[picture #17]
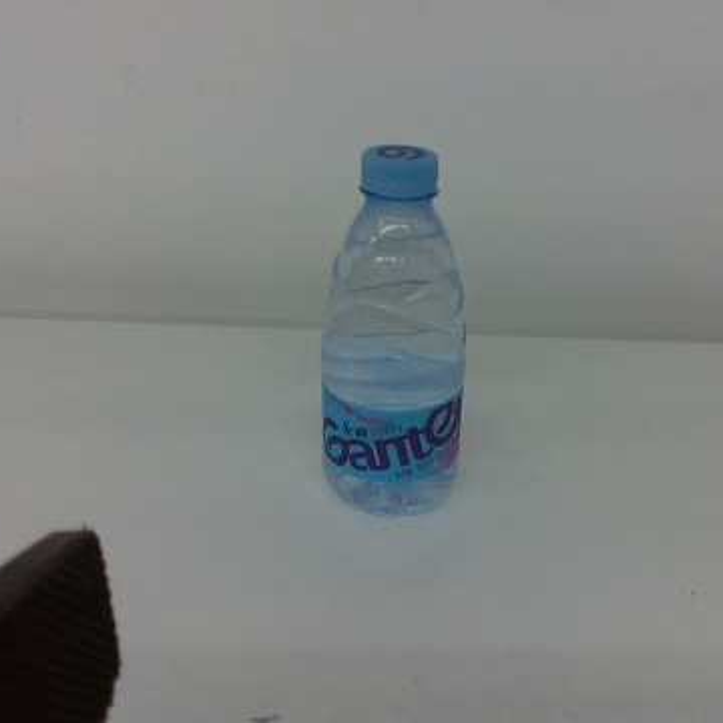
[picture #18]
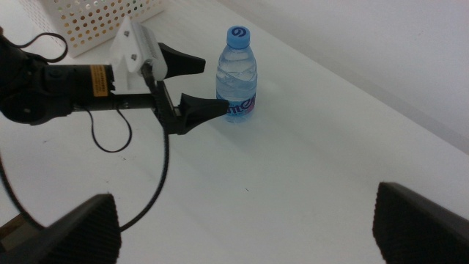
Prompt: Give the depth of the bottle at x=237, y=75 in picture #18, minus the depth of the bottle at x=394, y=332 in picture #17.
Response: 9.6 cm

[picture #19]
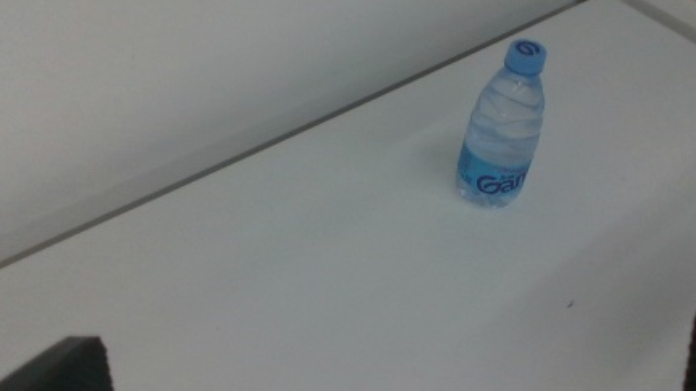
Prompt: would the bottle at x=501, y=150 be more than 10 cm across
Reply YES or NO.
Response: NO

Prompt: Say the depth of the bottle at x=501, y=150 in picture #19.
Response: 63.3 cm

